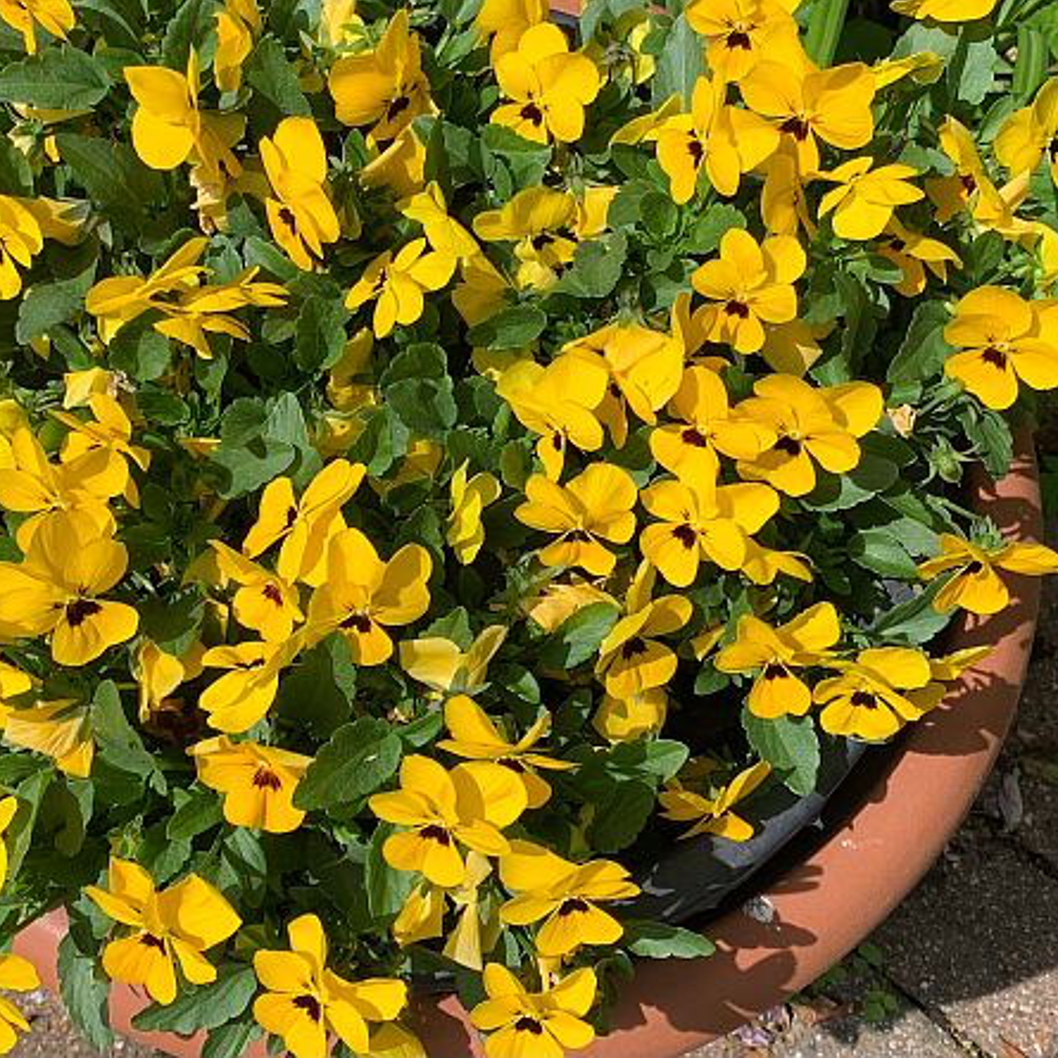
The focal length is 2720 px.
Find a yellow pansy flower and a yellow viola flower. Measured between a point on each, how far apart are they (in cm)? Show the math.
Yellow pansy flower: pixel (162, 928), depth ≈ 78.0 cm
Yellow viola flower: pixel (63, 590), depth ≈ 77.8 cm
Offset in the image plane ≈ 10.1 cm
Depth offset = 78.0 - 77.8 = 0.2 cm
Distance = sqrt(offset in the image plane^2 + depth offset^2) = sqrt(10.1^2 + 0.2^2) = 10.1 cm
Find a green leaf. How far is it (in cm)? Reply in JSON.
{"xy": [51, 79], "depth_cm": 85.2}
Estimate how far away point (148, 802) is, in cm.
85.5
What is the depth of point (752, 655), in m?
0.83
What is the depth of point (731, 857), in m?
0.90
